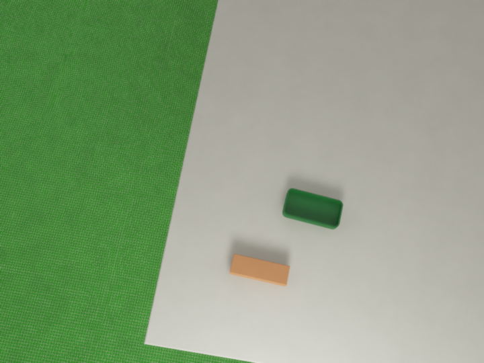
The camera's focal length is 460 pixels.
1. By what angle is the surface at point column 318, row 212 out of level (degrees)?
~0 deg
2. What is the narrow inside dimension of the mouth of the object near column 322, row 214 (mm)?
~51 mm
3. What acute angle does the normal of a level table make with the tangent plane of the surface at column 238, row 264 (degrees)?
~90 deg
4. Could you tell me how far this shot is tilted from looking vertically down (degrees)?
~19 deg
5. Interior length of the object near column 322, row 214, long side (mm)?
~106 mm
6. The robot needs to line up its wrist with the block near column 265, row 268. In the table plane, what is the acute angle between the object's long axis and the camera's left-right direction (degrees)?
~12 deg
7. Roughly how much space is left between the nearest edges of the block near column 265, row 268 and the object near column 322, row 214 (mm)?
~95 mm
